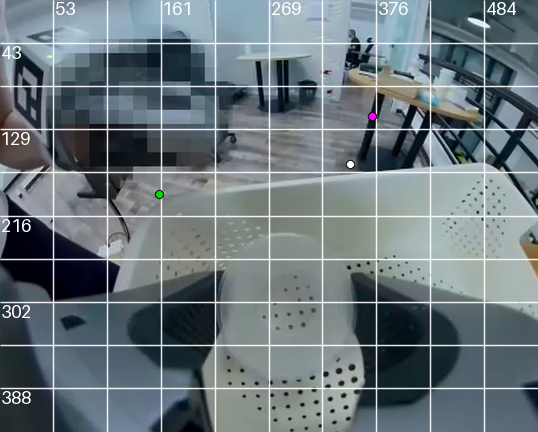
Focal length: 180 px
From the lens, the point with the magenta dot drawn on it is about 1.07 meters away.
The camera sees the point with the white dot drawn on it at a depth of 1.43 meters.
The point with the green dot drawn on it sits 1.36 meters from the camera.
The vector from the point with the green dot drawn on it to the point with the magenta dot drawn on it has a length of 1.82 meters.
